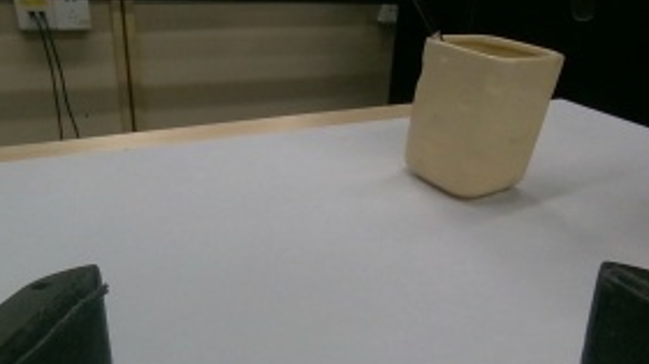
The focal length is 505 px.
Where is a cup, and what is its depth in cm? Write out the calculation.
Position in the image: (478, 114)
Edges: (412, 100), (539, 132)
Span in pixels = sqrt((539 - 412)^2 + (132 - 100)^2) = 131 px
True span: about 9.9 cm
Depth = focal length * true span / span in pixels = 505 * 9.9 / 131 = 38.2 cm
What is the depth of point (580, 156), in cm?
50.7
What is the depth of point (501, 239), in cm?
34.9
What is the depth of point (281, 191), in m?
0.386
